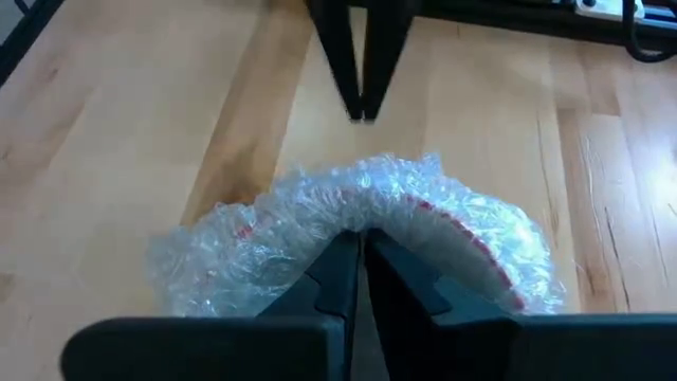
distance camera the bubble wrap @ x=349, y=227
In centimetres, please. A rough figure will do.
Roughly 11 cm.
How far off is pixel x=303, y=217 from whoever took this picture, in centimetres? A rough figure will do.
Approximately 11 cm.
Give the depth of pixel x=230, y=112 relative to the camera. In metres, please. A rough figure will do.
Approximately 0.22 m.
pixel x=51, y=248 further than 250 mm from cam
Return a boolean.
False
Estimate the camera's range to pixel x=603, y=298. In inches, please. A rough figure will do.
The depth is 7 in.
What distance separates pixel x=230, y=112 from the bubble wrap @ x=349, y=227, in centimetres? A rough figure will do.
roughly 14 cm
